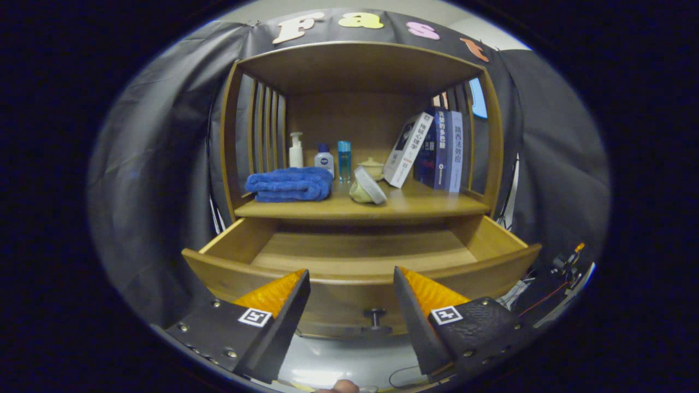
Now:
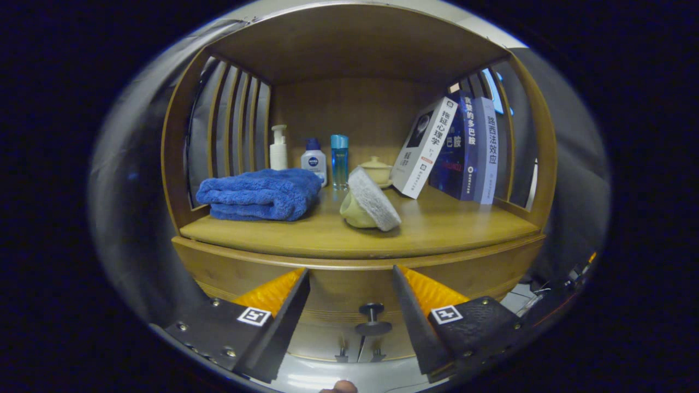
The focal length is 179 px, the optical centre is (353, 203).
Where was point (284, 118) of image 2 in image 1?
[298, 124]
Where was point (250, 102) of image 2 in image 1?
[273, 112]
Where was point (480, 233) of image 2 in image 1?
[437, 206]
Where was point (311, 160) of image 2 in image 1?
[322, 160]
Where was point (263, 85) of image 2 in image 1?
[280, 96]
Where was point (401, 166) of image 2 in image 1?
[390, 164]
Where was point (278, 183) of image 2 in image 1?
[311, 176]
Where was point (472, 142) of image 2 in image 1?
[442, 146]
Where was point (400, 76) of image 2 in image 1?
[391, 90]
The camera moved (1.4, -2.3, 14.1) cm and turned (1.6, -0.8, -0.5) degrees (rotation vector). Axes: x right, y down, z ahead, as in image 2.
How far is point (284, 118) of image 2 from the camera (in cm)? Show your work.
In image 1: (298, 124)
Lens distortion: too large to triangulate
Depth ≈ 45.6 cm
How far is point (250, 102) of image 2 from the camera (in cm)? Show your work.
In image 1: (273, 112)
Lens distortion: too large to triangulate
Depth ≈ 31.6 cm
